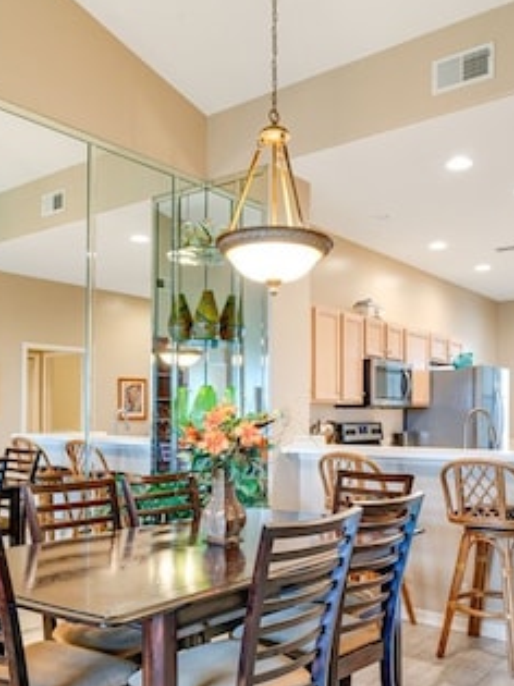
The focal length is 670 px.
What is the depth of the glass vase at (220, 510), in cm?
253.1
